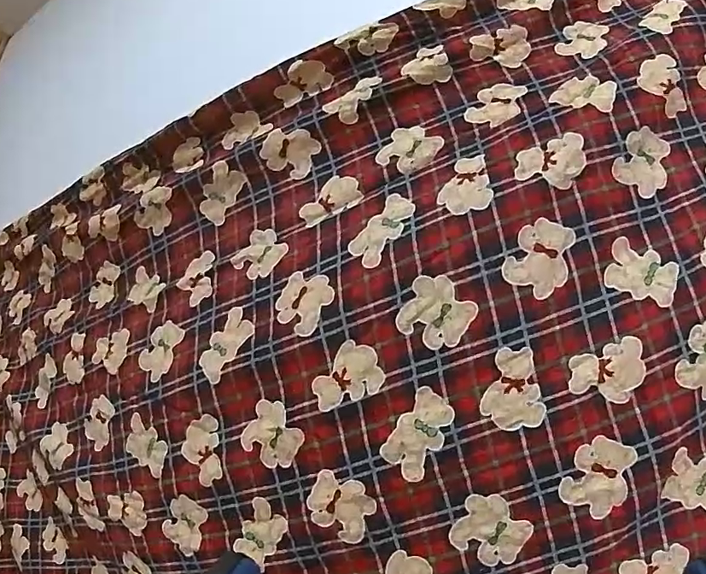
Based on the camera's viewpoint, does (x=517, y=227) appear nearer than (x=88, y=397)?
Yes

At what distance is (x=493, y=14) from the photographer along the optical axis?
1.963 ft

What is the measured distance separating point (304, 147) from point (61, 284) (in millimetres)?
478

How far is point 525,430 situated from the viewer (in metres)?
0.436

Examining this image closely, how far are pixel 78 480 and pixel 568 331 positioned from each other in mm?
653

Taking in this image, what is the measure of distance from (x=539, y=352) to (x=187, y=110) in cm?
60.6

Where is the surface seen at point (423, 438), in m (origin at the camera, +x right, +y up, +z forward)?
(0.064, -0.139, 0.465)

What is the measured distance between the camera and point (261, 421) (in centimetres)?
53.4

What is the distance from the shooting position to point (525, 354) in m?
0.455

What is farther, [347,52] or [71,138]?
[71,138]

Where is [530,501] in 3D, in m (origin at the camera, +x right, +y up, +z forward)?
(0.155, -0.189, 0.417)

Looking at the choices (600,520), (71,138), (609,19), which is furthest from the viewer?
(71,138)

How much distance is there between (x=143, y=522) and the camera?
22.65 inches

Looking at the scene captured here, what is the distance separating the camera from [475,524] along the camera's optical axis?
43.1 cm

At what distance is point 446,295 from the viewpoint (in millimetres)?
492

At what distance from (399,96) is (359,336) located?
0.297 m

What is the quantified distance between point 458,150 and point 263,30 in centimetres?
39.9

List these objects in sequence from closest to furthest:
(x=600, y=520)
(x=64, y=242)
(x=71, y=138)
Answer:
(x=600, y=520)
(x=64, y=242)
(x=71, y=138)

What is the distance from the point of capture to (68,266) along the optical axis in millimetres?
784

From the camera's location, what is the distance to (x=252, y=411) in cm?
54.3

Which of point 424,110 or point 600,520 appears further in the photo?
point 424,110

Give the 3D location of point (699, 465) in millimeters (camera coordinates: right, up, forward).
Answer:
(309, -151, 376)

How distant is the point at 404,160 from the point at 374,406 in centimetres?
27.2
